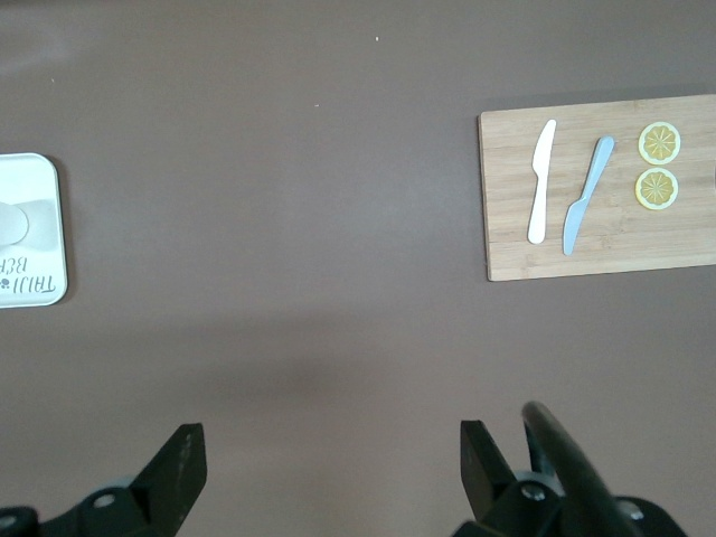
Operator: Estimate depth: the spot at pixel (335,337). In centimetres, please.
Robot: 63.5 cm
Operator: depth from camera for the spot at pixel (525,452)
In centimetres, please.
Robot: 63.5 cm
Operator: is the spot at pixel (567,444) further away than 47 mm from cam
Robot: yes
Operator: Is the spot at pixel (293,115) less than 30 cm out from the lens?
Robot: no
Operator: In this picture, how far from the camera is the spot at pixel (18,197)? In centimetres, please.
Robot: 62.5 cm
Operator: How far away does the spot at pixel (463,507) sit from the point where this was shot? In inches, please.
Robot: 25.4 in
